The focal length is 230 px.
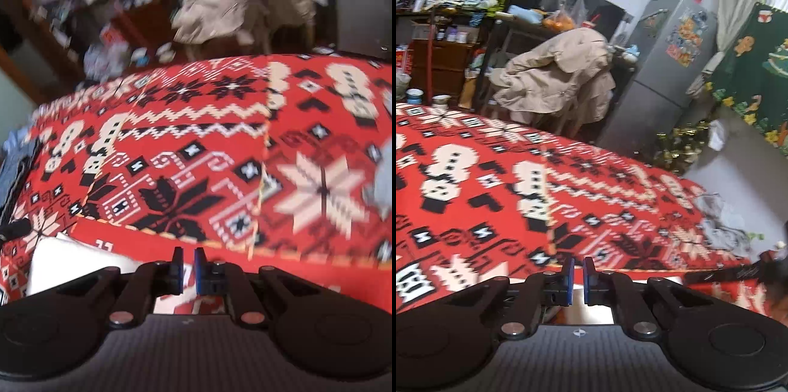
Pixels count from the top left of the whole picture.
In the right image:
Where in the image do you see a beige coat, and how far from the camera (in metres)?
(556, 75), 0.858 metres

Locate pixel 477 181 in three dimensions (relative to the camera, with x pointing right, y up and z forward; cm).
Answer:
(-15.0, 2.0, 26.9)

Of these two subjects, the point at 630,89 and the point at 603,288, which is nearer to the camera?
the point at 603,288

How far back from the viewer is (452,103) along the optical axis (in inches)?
51.70

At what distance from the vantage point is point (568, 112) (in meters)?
1.019

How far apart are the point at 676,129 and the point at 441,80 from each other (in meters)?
1.706

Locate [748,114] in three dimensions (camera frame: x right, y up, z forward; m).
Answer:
(0.871, 0.469, 0.960)

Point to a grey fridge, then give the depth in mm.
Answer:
(664, 68), 1309 mm

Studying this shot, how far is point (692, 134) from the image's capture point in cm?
139.3

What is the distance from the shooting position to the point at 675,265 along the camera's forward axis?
32.8 centimetres

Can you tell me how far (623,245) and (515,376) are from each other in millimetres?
280

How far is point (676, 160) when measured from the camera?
1.483 metres

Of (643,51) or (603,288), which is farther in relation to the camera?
(643,51)

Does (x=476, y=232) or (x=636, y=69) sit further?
(x=636, y=69)

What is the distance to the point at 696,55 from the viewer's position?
1239 mm

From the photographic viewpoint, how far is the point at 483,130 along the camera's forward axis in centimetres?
36.4

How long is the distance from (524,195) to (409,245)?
6.50 inches

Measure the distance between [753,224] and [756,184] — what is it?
0.737ft

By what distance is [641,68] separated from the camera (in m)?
1.300
